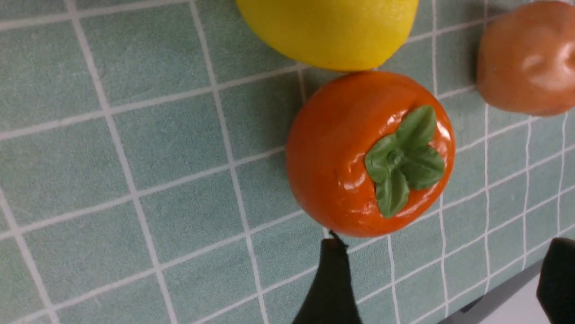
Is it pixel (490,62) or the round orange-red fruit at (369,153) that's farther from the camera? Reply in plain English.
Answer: Of pixel (490,62) and the round orange-red fruit at (369,153), the one farther from the camera is pixel (490,62).
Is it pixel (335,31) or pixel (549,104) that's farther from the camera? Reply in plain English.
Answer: Of pixel (335,31) and pixel (549,104), the one farther from the camera is pixel (549,104).
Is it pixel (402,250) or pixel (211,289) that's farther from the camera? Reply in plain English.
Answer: Of pixel (402,250) and pixel (211,289), the one farther from the camera is pixel (402,250).
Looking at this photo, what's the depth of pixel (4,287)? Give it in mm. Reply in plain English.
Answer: The depth at pixel (4,287) is 168 millimeters.
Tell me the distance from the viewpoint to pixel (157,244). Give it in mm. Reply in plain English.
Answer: Relative to the camera, pixel (157,244) sits at a depth of 195 millimeters.
